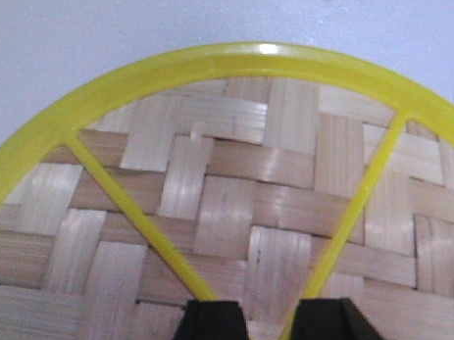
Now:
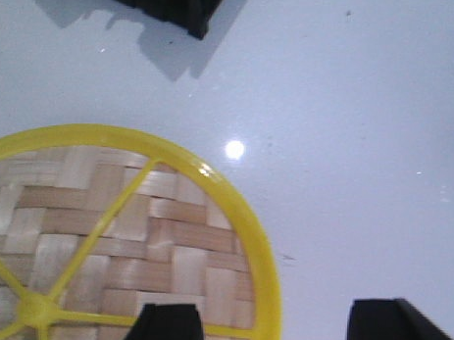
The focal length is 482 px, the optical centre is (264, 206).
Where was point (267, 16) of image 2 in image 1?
out of view
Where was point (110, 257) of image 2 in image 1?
[364, 279]
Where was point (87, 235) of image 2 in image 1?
[327, 237]
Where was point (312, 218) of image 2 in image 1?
out of view
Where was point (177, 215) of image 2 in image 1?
[452, 213]
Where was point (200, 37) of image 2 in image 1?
out of view
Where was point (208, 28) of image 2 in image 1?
out of view
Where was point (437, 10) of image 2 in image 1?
out of view
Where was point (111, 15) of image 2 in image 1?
out of view
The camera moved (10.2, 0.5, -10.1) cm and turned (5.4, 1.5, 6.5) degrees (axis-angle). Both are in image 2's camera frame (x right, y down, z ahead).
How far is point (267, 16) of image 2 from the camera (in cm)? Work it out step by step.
In image 1: out of view, so can't triangulate
Depth ~ 48.1 cm
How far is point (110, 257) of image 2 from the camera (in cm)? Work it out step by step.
In image 1: (364, 279)
Lens distortion: small
With the camera's turn undone = (364, 279) rotated by (-5.4, -1.5, -6.5) degrees = (363, 314)
Parallax in x = 363 - 110 = 253 px
Pixels from centre = 363 - 264 = 99 px
Depth = (focal length * move right - pixels from centre * move ahead) / parallax = (482 * 10.2 - 99 * (-10.1)) / 253 = (4916.4 - (-999.9)) / 253 = 5916.3 / 253 = 23.4 cm
